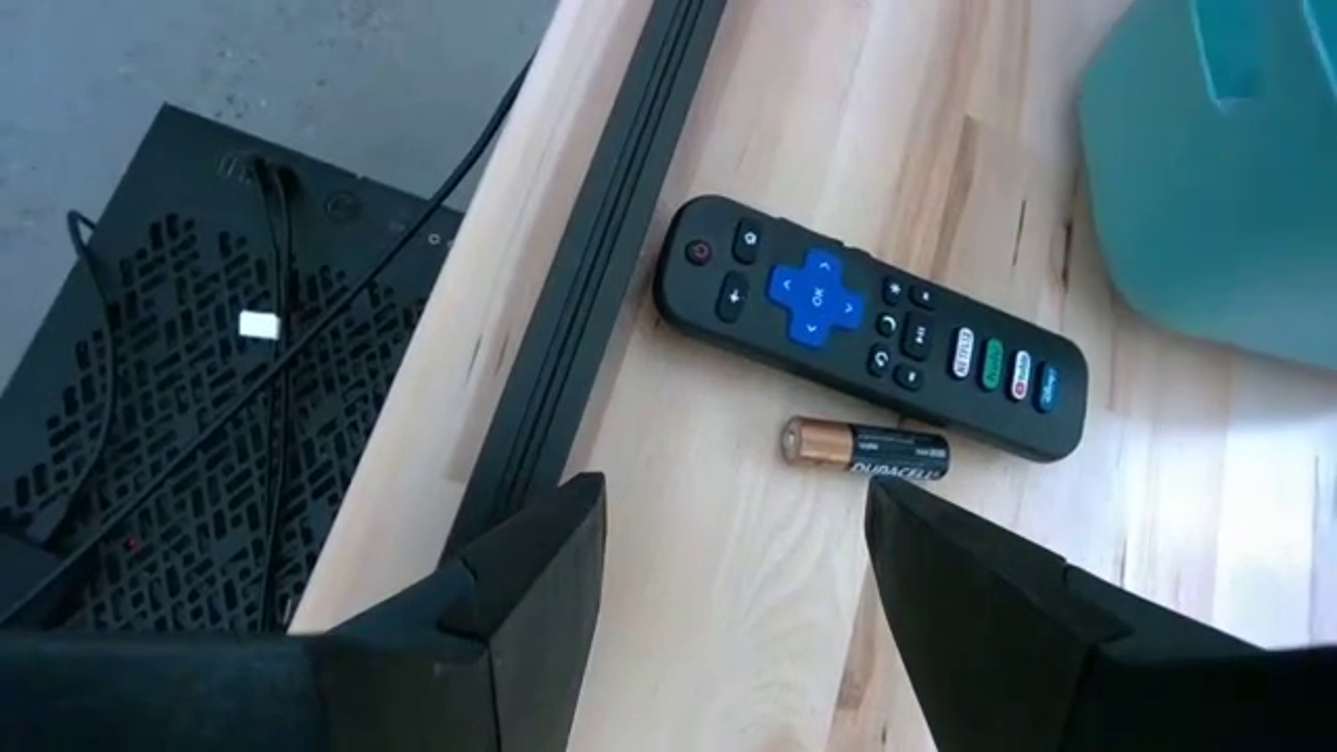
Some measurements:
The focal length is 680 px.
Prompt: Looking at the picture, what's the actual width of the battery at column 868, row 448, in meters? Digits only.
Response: 0.014

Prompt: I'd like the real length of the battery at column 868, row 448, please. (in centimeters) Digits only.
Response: 5.1

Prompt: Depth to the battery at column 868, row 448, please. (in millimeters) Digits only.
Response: 189

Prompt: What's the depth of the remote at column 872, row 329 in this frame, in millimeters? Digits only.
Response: 189

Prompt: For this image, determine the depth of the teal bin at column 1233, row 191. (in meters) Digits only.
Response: 0.177

